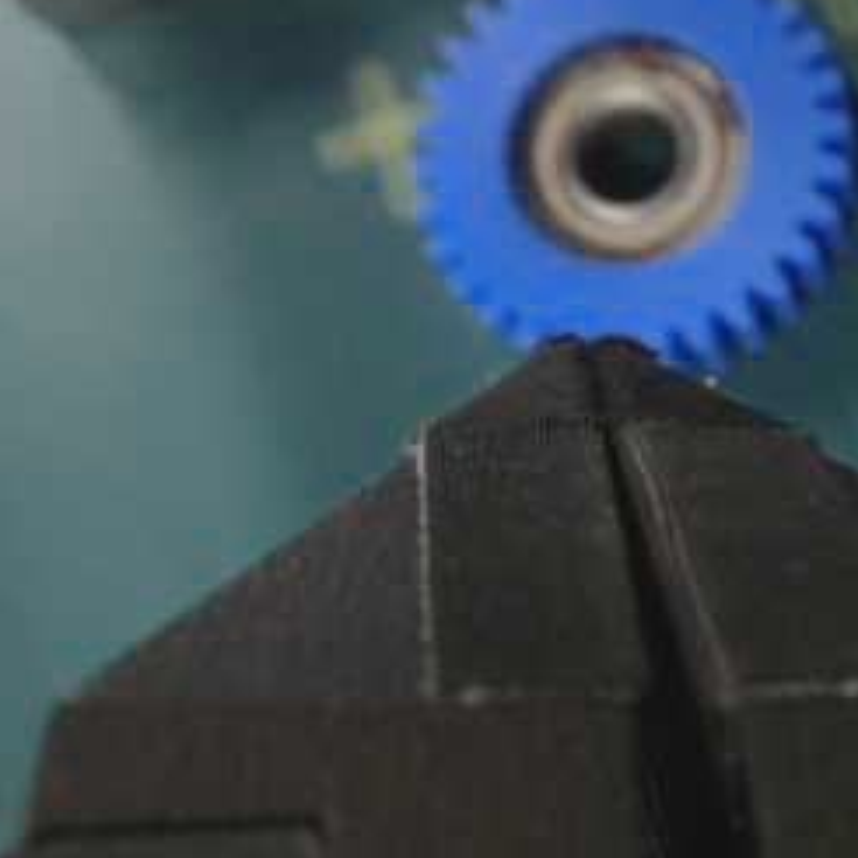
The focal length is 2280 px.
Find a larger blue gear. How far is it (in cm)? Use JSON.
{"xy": [702, 302], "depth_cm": 30.5}
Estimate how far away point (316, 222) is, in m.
0.341
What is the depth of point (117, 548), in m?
0.339
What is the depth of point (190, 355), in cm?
34.2
